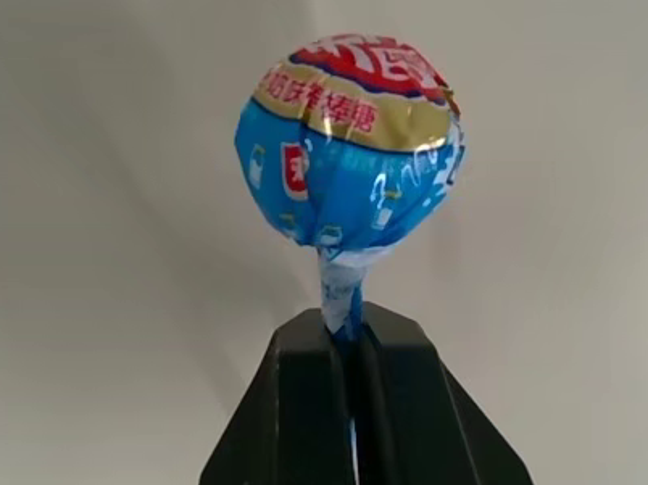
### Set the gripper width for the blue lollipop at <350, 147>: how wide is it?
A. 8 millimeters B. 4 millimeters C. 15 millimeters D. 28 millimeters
D. 28 millimeters

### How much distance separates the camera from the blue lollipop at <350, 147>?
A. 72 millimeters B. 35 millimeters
A. 72 millimeters

